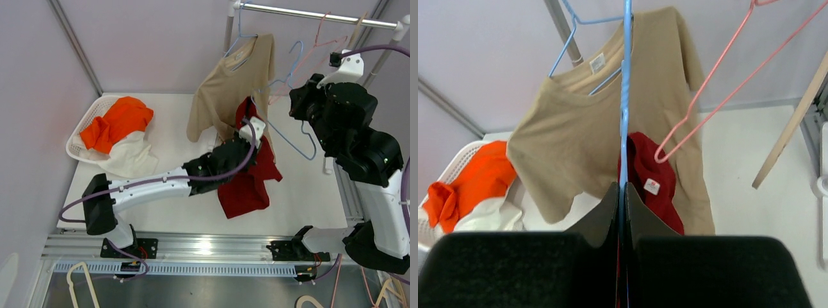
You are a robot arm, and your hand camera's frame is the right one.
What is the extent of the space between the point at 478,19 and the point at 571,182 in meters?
0.47

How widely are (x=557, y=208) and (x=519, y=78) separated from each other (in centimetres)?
43.8

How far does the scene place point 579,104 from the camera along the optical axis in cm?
43.8

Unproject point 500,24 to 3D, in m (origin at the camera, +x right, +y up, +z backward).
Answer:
(-0.305, 0.322, -0.606)

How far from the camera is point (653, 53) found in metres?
0.49

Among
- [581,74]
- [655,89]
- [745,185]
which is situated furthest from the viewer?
[745,185]

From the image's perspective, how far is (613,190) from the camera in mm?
127

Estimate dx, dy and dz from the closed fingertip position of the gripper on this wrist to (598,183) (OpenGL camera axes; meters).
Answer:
(-0.059, -0.045, -0.417)

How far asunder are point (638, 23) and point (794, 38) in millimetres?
413

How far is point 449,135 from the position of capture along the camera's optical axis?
0.89m

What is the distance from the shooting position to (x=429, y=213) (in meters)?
0.72

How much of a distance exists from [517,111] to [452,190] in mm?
330

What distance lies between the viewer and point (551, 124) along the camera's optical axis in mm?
420

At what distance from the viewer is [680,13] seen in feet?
1.81

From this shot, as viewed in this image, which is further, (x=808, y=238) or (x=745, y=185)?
(x=745, y=185)

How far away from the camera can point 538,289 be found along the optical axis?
30 mm

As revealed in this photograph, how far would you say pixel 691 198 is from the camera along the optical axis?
0.64 metres

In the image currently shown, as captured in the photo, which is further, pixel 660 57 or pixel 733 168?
pixel 733 168

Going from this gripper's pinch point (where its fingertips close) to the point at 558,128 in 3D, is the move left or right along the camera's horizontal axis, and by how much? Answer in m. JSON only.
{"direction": "left", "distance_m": 0.115}

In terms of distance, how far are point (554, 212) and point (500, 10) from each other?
48.1 centimetres

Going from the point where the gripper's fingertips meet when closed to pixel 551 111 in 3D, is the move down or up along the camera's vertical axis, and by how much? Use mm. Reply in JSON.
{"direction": "up", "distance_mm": 90}

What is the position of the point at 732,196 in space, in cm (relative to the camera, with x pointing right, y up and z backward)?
(26.8, -10.2, -62.4)

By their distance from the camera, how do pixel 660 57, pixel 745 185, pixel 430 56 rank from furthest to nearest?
1. pixel 430 56
2. pixel 745 185
3. pixel 660 57

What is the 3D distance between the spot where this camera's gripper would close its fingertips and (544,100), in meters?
0.29

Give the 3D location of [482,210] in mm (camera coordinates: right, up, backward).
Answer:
(-391, -147, -676)

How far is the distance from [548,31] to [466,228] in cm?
55.9

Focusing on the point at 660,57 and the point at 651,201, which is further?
the point at 660,57
